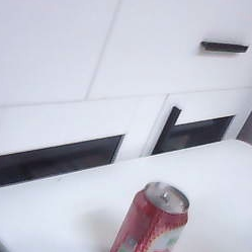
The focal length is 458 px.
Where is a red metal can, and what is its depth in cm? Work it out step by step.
Location: (149, 234)
Edge pixels: (123, 221), (172, 246)
Size in pixels = sqrt((172 - 123)**2 + (246 - 221)**2) = 55 px
Physical size ~ 6.2 cm
Distance = focal length * physical size / size in pixels = 458 * 6.2 / 55 = 51.6 cm
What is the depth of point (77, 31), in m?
0.54
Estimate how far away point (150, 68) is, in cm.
68.6
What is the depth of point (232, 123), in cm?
105.4
